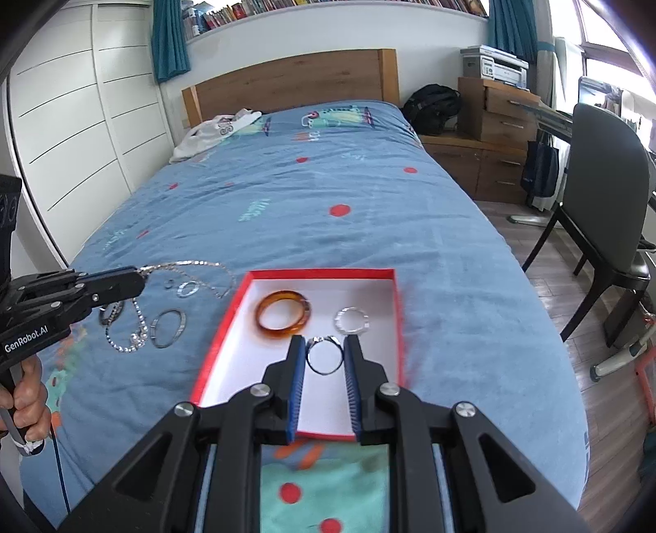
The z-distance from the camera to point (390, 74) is 121.0 centimeters.
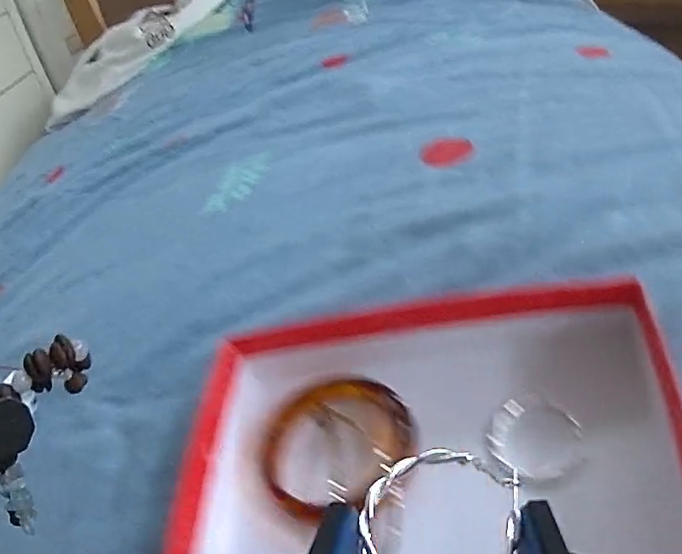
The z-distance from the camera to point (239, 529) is 22.0 centimeters.
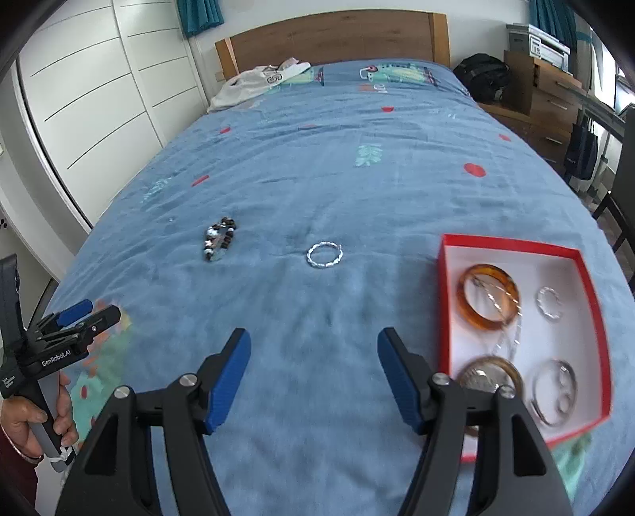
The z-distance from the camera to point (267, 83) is 100.5 centimeters.
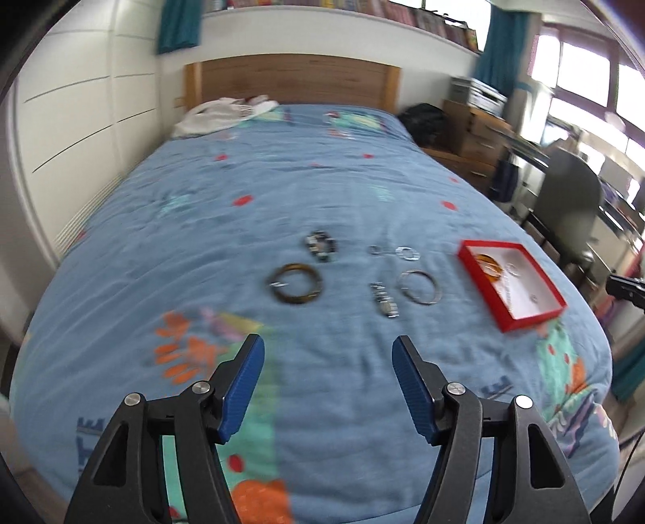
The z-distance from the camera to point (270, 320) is 31.5 centimeters.
